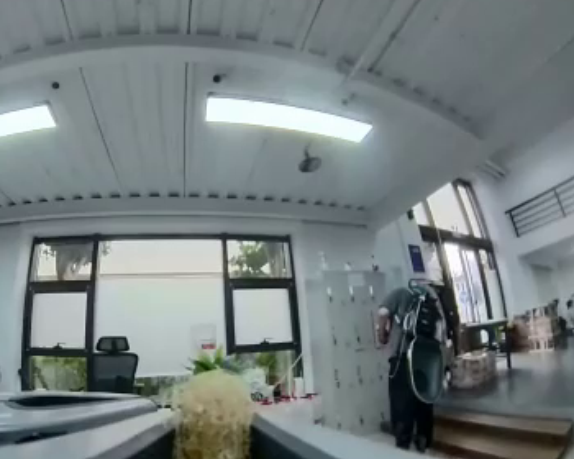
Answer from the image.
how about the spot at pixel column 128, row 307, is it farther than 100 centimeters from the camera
Yes
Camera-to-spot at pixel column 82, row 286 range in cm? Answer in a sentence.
The depth at the spot at pixel column 82, row 286 is 232 centimeters.
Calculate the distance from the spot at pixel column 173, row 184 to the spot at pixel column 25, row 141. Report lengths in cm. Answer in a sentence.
The real-world distance between the spot at pixel column 173, row 184 and the spot at pixel column 25, row 141 is approximately 161 centimeters.
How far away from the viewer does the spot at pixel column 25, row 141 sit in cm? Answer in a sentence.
The spot at pixel column 25, row 141 appears at a camera distance of 149 centimeters.
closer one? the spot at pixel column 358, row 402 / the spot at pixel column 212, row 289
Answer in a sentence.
When the spot at pixel column 358, row 402 and the spot at pixel column 212, row 289 are compared by distance to the camera, the closer is the spot at pixel column 358, row 402.
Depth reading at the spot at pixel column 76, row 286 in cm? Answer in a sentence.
The z-distance from the camera to the spot at pixel column 76, row 286 is 229 centimeters.
